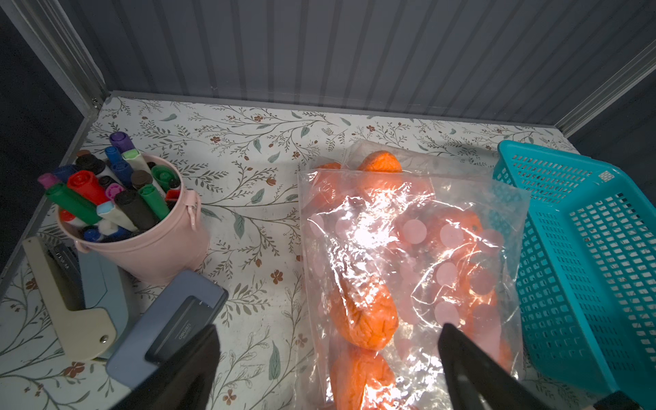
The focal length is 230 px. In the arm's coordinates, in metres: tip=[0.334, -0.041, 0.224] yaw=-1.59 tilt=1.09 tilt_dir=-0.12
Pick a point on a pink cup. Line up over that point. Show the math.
Pink cup: pixel (152, 248)
Where the gripper would land: (294, 361)
Error right in the picture ~ -0.144 m
Error up in the picture ~ 0.077 m
Picture right, in the arm's axes = (cos(yaw), sin(yaw)) = (cos(-1.59), sin(-1.59)) = (-0.019, -1.000)
Picture up, in the arm's axes = (-sin(yaw), cos(yaw)) = (1.000, -0.019)
Move = error right * picture right + error up * picture up = -0.144 * (-0.019, -1.000) + 0.077 * (1.000, -0.019) = (0.080, 0.143) m
Goal = tip + move = (0.334, -0.041) + (0.080, 0.143) = (0.414, 0.102) m
Distance to move = sqrt(0.080**2 + 0.143**2) = 0.164 m
Already lined up (within 0.02 m)? 0.164 >= 0.02, so no
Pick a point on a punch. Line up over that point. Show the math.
Punch: pixel (169, 319)
Where the gripper would land: (294, 361)
Error right in the picture ~ -0.129 m
Error up in the picture ~ 0.031 m
Picture right, in the arm's axes = (cos(yaw), sin(yaw)) = (cos(-1.59), sin(-1.59)) = (-0.019, -1.000)
Picture up, in the arm's axes = (-sin(yaw), cos(yaw)) = (1.000, -0.019)
Move = error right * picture right + error up * picture up = -0.129 * (-0.019, -1.000) + 0.031 * (1.000, -0.019) = (0.033, 0.128) m
Goal = tip + move = (0.334, -0.041) + (0.033, 0.128) = (0.367, 0.087) m
Distance to move = sqrt(0.033**2 + 0.128**2) = 0.132 m
Already lined up (within 0.02 m)? 0.132 >= 0.02, so no
